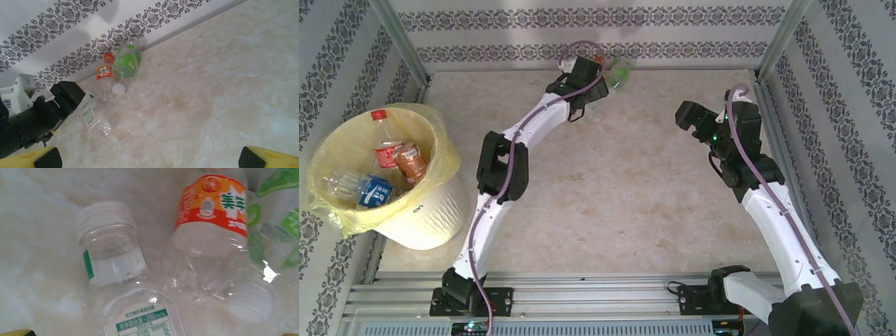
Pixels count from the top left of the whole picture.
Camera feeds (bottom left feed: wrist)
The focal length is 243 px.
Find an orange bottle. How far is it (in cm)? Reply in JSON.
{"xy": [212, 208], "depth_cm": 16.9}
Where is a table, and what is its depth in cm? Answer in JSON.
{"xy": [18, 198], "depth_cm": 18.9}
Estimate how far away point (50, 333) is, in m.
0.17
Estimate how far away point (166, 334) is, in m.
0.13
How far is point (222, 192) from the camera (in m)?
0.17
